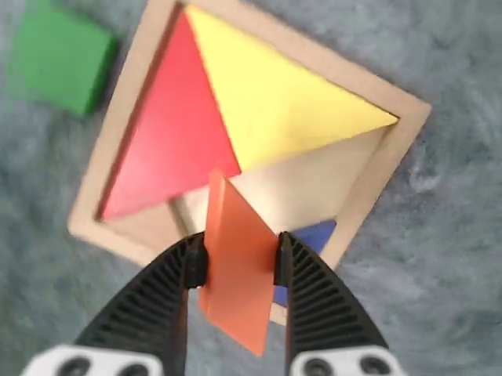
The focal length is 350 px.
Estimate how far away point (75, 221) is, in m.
0.163
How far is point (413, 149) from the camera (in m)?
0.157
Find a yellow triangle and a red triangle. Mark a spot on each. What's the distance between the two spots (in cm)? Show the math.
Yellow triangle: pixel (281, 110), depth ≈ 14.9 cm
Red triangle: pixel (178, 142), depth ≈ 15.2 cm
Offset in the image plane ≈ 4.6 cm
Depth offset = 15.2 - 14.9 = 0.3 cm
Total distance = sqrt(offset in the image plane^2 + depth offset^2) = sqrt(4.6^2 + 0.3^2) = 4.6 cm
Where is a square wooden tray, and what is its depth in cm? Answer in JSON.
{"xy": [337, 180], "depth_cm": 16.1}
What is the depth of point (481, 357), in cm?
18.3
